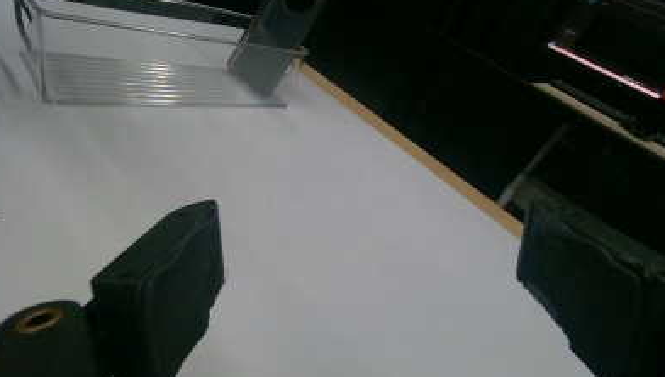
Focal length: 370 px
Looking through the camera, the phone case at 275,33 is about 45.0 centimetres away.
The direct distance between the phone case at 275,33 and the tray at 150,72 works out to 16.6 centimetres.
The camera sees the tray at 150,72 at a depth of 34.5 centimetres.
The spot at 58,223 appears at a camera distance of 21.6 centimetres.
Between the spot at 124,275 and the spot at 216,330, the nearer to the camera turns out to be the spot at 124,275.
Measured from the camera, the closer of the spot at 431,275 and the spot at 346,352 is the spot at 346,352.
